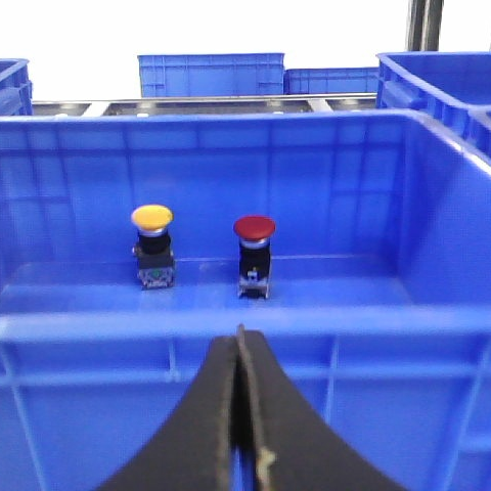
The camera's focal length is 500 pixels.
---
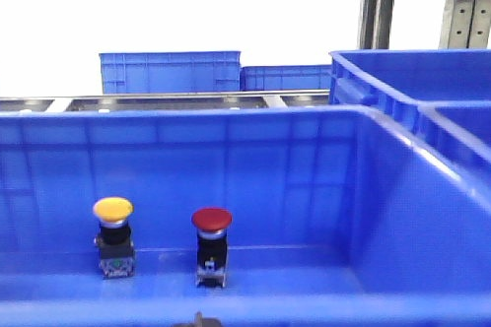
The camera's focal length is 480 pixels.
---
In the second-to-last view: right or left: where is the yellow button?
Left.
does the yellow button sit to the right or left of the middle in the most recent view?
Left.
